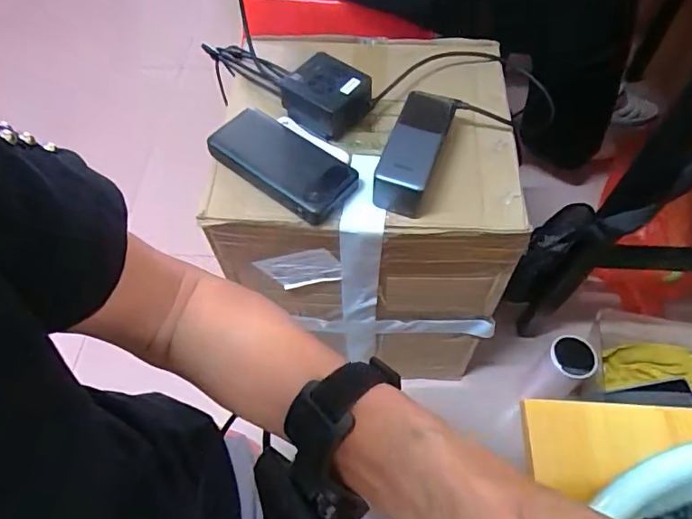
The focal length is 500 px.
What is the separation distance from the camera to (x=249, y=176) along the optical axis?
51.6 cm

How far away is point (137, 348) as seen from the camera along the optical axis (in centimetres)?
32.6

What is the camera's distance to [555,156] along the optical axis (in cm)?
111.5

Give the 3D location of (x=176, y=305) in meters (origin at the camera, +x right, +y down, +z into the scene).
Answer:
(-0.098, 0.026, 0.295)

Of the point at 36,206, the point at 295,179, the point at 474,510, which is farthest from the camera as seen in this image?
the point at 295,179

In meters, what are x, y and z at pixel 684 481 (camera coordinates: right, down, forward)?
(0.187, 0.122, 0.286)

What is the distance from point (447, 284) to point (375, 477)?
40.5 cm

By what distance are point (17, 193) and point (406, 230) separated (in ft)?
1.145

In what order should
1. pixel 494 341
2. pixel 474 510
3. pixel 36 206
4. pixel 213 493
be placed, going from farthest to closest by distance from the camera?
pixel 494 341, pixel 213 493, pixel 36 206, pixel 474 510

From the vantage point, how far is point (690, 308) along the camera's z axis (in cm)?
96.4

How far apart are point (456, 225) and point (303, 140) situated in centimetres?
19.0

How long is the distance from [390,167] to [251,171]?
145mm

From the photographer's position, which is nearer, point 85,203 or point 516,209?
point 85,203

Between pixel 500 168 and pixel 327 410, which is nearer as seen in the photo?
pixel 327 410

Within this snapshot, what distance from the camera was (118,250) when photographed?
26.4 cm

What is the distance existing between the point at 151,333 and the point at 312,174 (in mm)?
259

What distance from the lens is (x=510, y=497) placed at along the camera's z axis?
0.189 meters

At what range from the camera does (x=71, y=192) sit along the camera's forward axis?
249mm

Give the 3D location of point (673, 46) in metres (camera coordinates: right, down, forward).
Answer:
(0.722, -0.470, 1.078)

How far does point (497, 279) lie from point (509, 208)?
11.0cm

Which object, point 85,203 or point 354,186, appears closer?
point 85,203

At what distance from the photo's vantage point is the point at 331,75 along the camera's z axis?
21.85 inches

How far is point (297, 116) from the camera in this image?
0.566 metres
